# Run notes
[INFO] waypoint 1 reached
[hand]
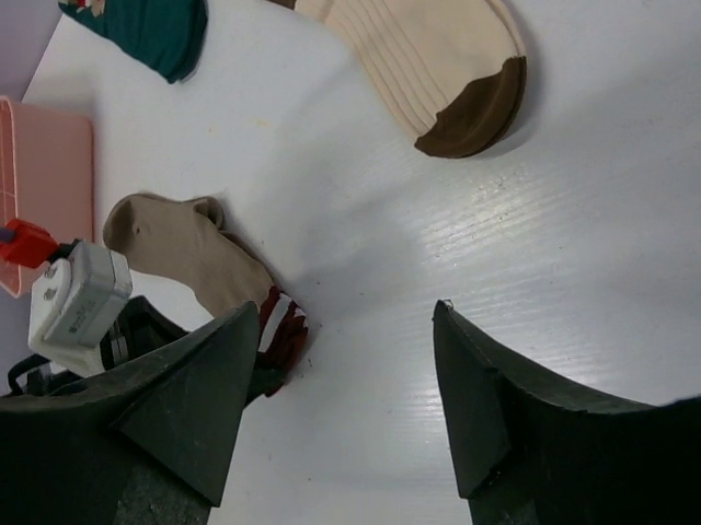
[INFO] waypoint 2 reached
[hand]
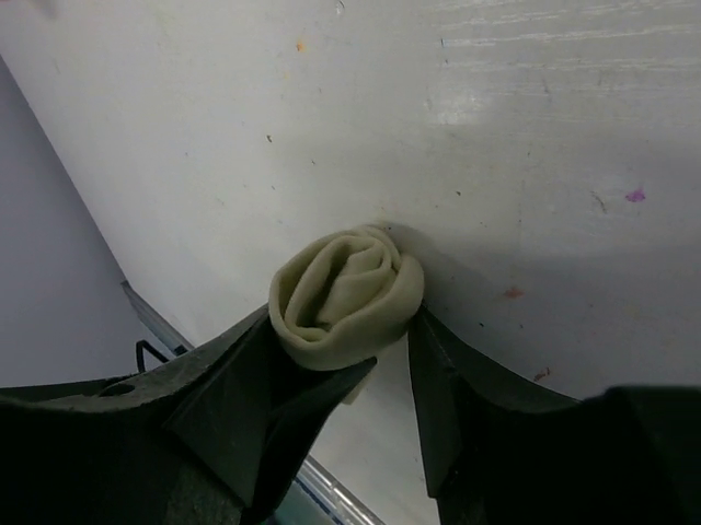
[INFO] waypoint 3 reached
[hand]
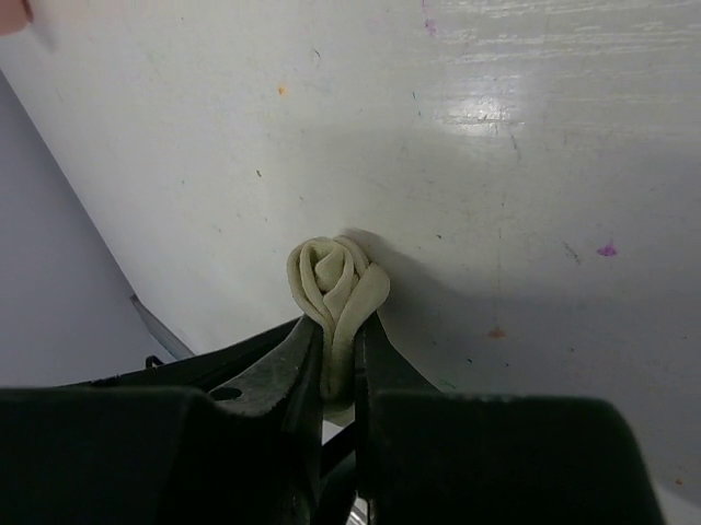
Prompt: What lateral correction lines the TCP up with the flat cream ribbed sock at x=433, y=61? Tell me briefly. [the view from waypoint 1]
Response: Close to 0.045 meters to the right.

